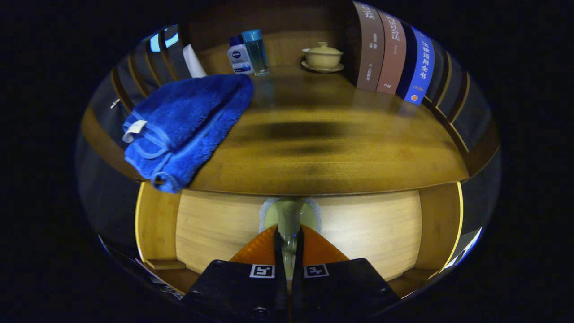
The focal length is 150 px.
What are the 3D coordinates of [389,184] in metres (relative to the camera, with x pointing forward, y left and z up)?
(0.104, -0.085, -0.017)

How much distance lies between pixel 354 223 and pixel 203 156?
229 millimetres

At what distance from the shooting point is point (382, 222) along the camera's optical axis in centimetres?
19.1

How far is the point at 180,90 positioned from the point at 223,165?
0.15 meters

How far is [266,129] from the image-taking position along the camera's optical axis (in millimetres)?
153

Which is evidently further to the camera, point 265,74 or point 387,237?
point 265,74

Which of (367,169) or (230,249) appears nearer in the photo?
(367,169)

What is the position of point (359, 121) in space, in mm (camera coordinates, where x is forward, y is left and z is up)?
(146, -79, 60)

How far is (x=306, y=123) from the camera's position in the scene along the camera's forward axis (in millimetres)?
152

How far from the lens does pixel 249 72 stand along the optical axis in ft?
0.85

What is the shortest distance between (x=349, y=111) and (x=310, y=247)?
0.559 ft

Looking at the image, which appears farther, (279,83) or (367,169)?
(279,83)

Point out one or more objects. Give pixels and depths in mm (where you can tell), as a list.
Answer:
- small white-and-blue lotion bottle (239,57)
- brown wooden tabletop (336,148): 130 mm
- pale green knob-shaped drawer handle (289,214)
- clear teal-capped bottle (257,51)
- saucer (323,70): 215 mm
- cabinet (154,220)

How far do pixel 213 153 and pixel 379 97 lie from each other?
0.820 ft

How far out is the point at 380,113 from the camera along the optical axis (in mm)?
152

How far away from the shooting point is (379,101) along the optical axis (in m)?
0.17

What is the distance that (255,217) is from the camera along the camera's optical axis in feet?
0.71

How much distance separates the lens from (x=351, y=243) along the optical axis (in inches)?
7.13
